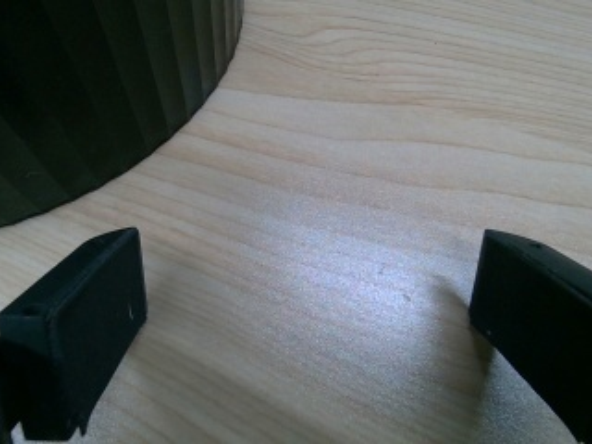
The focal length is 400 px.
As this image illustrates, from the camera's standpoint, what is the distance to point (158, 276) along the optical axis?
10.2cm

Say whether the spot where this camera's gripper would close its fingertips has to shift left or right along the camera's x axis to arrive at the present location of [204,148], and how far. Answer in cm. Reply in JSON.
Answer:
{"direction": "left", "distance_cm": 3.0}

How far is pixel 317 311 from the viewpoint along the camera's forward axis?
0.100 metres

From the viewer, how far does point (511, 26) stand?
157mm

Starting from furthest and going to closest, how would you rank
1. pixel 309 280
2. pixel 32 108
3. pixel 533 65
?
pixel 533 65
pixel 309 280
pixel 32 108

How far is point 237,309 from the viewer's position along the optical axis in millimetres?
99

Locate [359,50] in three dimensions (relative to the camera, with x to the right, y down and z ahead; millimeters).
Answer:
(23, -62, 146)

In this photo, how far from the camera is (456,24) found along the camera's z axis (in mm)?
156

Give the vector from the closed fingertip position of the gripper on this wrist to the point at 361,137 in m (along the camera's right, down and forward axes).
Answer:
(0.018, -0.033, 0.015)

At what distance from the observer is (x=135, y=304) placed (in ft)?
0.270

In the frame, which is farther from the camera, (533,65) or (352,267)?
(533,65)

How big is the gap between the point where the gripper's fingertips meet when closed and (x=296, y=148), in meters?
0.031

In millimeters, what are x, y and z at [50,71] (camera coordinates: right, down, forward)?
(-51, -31, 80)

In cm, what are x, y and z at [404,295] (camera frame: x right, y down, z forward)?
(2.7, 1.9, 10.4)

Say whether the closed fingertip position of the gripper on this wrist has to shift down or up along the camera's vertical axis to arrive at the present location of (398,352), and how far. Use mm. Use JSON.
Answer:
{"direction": "down", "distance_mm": 24}

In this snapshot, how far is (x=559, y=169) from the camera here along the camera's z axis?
12.6cm

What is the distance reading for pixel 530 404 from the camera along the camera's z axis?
93mm

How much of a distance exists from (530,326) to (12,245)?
4.84 inches

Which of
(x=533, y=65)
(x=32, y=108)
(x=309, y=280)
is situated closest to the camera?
(x=32, y=108)

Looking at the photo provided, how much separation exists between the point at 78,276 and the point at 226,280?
4.4cm

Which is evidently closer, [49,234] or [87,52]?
[87,52]

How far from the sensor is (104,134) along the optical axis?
0.101m

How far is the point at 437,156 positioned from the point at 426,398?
0.229ft

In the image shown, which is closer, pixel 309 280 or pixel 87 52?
pixel 87 52

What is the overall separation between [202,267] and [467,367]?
0.225 ft

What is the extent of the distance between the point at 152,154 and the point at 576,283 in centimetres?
10.8
